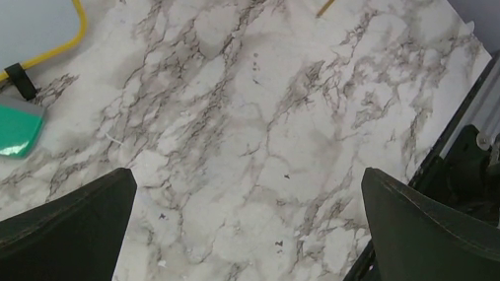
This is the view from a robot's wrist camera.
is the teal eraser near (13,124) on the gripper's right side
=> no
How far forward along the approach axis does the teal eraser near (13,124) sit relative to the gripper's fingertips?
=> approx. 14.4 centimeters
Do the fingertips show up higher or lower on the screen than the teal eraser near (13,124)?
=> lower
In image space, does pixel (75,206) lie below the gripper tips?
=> yes
